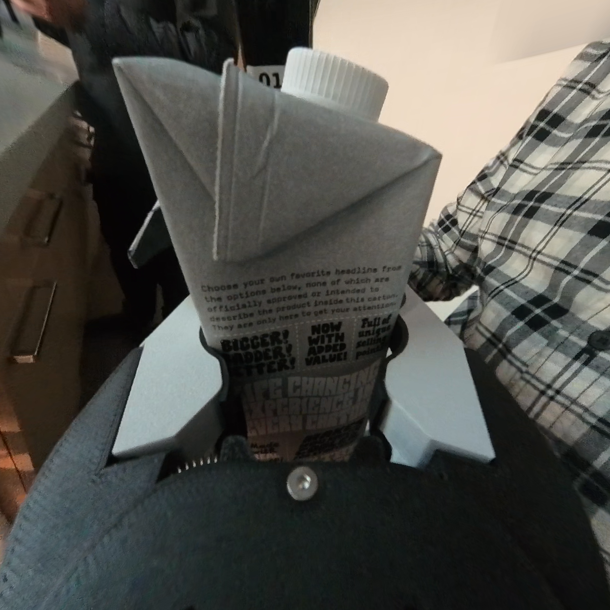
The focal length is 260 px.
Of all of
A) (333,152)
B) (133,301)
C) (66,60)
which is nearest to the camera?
(333,152)

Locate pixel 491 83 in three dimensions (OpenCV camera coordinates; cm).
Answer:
(85.4, -101.6, 117.4)

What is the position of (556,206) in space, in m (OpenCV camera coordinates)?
(0.218, -0.085, 0.221)

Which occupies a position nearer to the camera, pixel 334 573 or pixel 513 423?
pixel 334 573

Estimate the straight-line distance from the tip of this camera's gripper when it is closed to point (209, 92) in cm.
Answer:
10.6

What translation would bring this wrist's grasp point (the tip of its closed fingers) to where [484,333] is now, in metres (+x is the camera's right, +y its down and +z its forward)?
(0.183, 0.044, 0.109)

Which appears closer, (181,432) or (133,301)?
(181,432)

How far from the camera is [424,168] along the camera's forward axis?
2.62 inches

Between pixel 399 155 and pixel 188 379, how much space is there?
0.083 meters

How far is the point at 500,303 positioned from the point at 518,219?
0.084 metres

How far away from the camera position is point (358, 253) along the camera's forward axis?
74mm

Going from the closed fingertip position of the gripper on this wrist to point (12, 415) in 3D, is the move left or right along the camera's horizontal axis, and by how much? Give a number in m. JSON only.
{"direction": "left", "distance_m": 0.408}

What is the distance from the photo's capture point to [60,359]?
0.629 metres

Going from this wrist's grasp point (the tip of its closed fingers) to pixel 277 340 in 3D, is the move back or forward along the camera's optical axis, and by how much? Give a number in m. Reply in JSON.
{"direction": "back", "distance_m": 0.068}

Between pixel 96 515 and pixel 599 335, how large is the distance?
285 mm

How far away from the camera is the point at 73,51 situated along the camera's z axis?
1.934ft

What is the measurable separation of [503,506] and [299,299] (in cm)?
6.4

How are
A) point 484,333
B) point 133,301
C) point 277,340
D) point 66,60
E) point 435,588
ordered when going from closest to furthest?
point 435,588
point 277,340
point 484,333
point 66,60
point 133,301

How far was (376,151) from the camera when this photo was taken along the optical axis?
0.062 m

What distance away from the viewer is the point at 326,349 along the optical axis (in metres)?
0.089

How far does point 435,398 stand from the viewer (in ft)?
0.226

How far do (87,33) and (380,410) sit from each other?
0.906 meters

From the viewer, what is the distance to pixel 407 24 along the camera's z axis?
148.6cm

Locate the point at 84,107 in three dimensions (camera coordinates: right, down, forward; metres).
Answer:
(-0.581, -0.521, 0.674)

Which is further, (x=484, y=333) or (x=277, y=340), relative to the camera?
(x=484, y=333)

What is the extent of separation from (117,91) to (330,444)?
920 mm

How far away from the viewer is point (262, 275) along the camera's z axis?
0.072m
